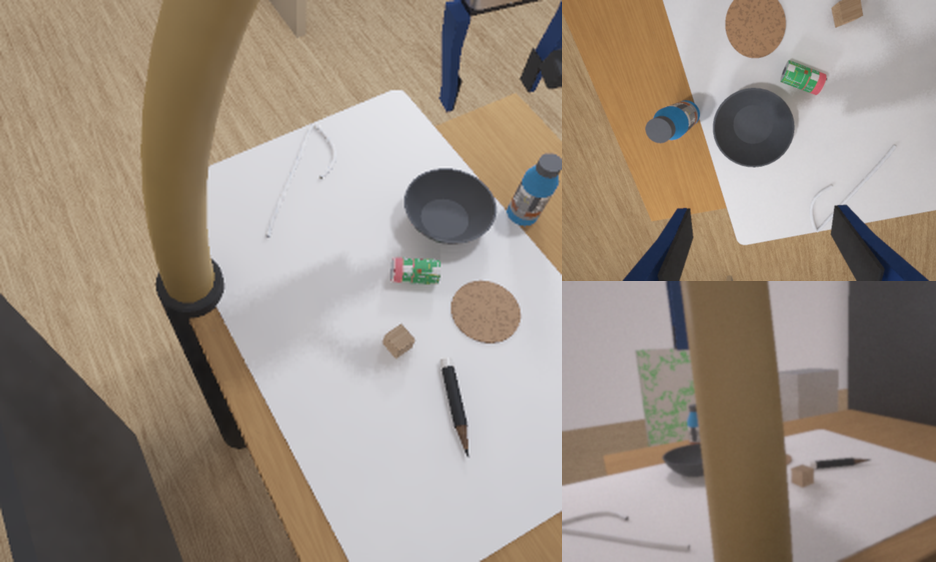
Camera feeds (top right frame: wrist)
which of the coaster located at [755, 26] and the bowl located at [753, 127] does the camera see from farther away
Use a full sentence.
Measured from the camera, the farther of the coaster located at [755, 26] and the bowl located at [753, 127] is the bowl.
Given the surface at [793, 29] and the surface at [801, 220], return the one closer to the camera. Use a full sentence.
The nearer to the camera, of the surface at [793, 29] and the surface at [801, 220], is the surface at [793, 29].
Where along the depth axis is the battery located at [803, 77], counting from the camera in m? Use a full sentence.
The battery located at [803, 77] lies at roughly 0.288 metres from the camera.
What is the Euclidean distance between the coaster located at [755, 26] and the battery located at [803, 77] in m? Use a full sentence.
The real-world distance between the coaster located at [755, 26] and the battery located at [803, 77] is approximately 0.103 metres.
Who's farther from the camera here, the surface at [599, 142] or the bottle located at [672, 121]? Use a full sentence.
In terms of distance to the camera, between the surface at [599, 142] and the bottle located at [672, 121] the larger belongs to the surface at [599, 142].
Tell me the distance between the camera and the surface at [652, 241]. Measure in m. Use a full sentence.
The distance between the lens and the surface at [652, 241] is 1.373 metres.
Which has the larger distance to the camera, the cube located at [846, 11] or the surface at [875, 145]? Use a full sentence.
Between the cube located at [846, 11] and the surface at [875, 145], the one lying at greater depth is the surface at [875, 145].
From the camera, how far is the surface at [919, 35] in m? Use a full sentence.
The z-distance from the camera to the surface at [919, 35] is 0.301 metres.
